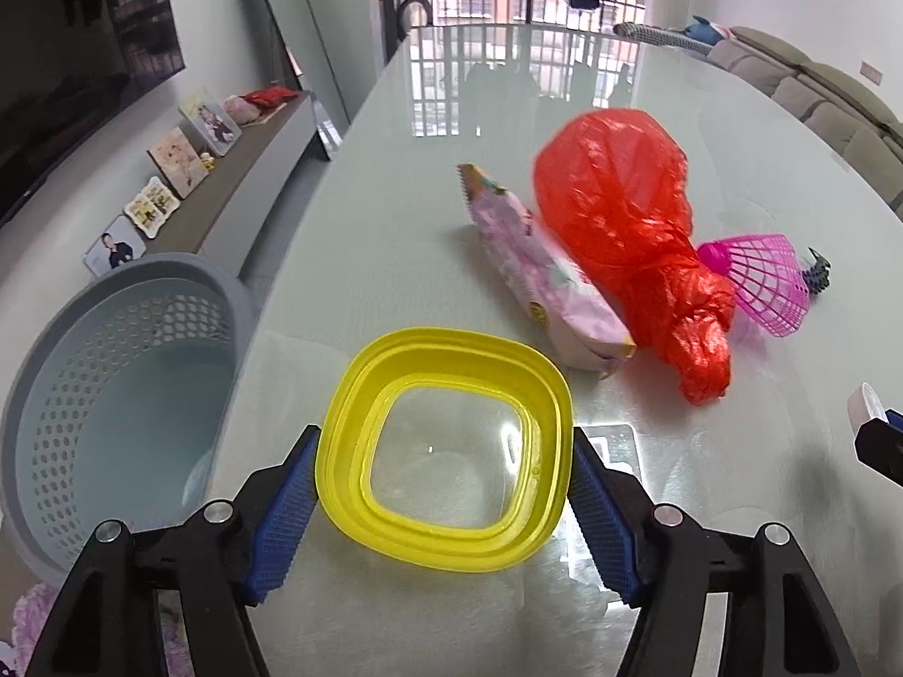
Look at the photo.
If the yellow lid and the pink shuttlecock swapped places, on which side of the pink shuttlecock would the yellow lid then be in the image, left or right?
Right

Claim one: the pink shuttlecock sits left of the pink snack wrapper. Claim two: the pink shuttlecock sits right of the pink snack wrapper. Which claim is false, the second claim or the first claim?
The first claim

